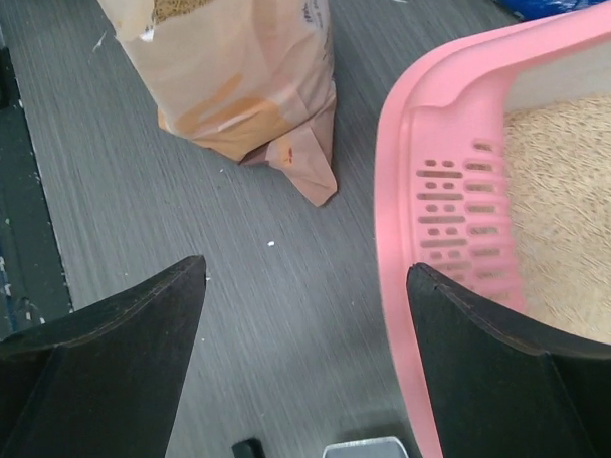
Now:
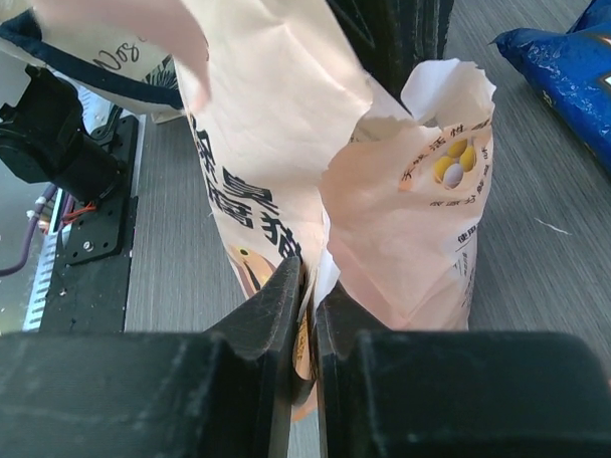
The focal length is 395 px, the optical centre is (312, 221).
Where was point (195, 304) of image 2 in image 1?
[103, 131]
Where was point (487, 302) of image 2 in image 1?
[350, 67]
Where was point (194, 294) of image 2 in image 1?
[100, 123]
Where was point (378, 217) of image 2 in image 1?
out of view
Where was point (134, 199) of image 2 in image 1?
[4, 50]
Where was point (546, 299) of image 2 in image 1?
[392, 55]
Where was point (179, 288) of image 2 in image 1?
[83, 121]
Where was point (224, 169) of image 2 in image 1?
out of view
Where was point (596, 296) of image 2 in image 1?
[426, 45]
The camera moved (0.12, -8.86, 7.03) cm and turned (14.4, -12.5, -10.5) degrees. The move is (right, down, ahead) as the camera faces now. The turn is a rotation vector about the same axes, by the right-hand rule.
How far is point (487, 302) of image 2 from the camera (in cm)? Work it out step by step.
Same point in image 1: (350, 67)
Lens distortion: small
Without the rotation = (350, 67) rotated by (-14.4, 12.5, 10.5) degrees = (454, 185)
Shift in y = 185 - 302 = -117 px
Pixels from centre = 185 - 221 = -36 px
Depth = (focal length × move down - pixels from centre × move ahead) / shift = (395 × (-8.86) - (-36) × 7.03) / (-117) = (-3499.7 - (-253.08)) / (-117) = -3246.62 / (-117) = 27.7 cm
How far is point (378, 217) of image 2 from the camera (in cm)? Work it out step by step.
Same point in image 1: out of view, so can't triangulate
Depth ≈ 13.4 cm
